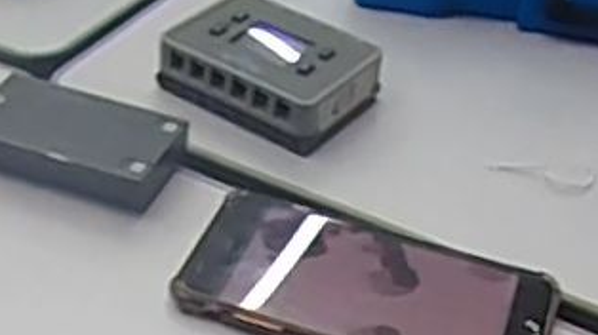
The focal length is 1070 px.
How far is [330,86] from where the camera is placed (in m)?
0.554

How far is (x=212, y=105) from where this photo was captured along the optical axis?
0.572 meters

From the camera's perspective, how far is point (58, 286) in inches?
18.39

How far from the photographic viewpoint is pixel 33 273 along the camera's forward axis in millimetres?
471

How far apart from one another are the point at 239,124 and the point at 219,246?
10.8 cm

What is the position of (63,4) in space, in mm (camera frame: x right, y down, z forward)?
(-152, -105, 693)

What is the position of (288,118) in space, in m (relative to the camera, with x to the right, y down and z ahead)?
(-0.005, -0.025, 0.545)

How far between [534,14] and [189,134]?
240mm

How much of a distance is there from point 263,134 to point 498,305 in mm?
163

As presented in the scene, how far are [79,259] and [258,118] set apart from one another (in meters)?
0.129

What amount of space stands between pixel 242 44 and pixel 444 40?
0.472 ft

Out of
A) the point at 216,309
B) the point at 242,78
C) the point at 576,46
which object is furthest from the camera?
the point at 576,46

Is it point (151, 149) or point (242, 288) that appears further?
point (151, 149)

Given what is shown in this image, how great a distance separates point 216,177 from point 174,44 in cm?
8.4

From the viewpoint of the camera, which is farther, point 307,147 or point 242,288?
point 307,147

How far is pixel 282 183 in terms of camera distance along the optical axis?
20.86 inches

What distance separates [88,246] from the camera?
485 millimetres

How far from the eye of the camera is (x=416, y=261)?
0.480 m

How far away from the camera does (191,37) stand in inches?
22.80

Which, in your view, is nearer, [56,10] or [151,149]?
[151,149]

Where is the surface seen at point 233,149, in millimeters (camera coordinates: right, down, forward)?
(-34, -9, 554)

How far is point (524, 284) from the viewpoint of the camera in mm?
473

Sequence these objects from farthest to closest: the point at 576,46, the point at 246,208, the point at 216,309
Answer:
1. the point at 576,46
2. the point at 246,208
3. the point at 216,309
